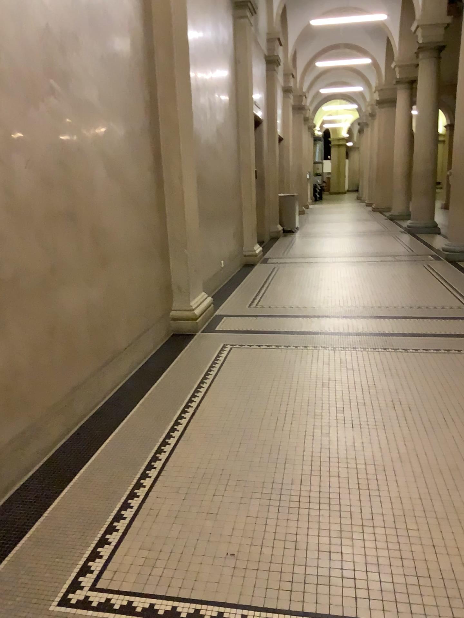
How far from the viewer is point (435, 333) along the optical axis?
4.57m

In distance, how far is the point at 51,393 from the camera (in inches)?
110

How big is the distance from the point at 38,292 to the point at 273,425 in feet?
5.00

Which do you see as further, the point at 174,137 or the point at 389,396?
the point at 174,137

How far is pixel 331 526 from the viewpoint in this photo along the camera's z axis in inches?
83.7

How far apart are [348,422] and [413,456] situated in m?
0.47

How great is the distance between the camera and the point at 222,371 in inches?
155

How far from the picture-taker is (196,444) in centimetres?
286

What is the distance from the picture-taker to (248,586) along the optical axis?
1838 millimetres

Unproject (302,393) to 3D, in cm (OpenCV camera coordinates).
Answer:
(48, 62, 348)

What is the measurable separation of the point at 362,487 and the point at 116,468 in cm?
122

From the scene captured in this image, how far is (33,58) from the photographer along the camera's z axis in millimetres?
2625

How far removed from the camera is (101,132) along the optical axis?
3.44 m

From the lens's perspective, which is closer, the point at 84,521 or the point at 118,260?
the point at 84,521

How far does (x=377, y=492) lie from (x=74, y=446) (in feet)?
5.33

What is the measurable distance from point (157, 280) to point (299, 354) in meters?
1.47

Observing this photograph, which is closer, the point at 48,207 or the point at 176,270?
the point at 48,207

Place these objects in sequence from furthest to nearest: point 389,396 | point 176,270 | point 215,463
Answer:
point 176,270 → point 389,396 → point 215,463

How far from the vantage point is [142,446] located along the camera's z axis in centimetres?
285

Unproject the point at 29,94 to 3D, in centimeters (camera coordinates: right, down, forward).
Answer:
(-101, -105, 258)

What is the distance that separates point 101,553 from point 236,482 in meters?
0.71

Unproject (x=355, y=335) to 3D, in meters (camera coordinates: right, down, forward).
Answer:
(1.11, 0.30, 4.61)

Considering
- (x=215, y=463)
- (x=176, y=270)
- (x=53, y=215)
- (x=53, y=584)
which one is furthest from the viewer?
(x=176, y=270)
